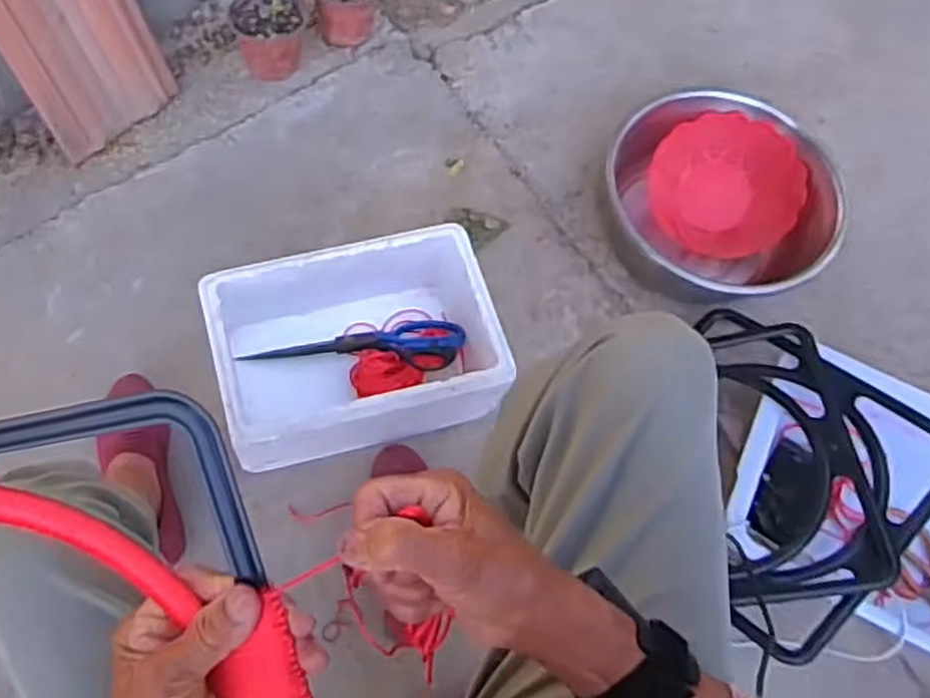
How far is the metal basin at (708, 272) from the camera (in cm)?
107.1
